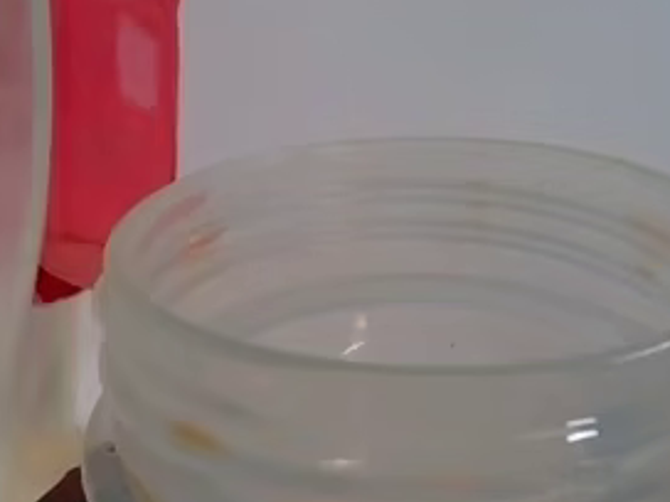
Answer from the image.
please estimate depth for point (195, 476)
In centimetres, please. 6.5 centimetres
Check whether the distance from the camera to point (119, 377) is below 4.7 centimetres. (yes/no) no
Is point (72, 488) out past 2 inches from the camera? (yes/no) yes
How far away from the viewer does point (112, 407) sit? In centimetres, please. 7.0 centimetres
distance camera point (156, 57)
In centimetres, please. 48.6 centimetres
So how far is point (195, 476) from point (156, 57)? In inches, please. 17.4 inches
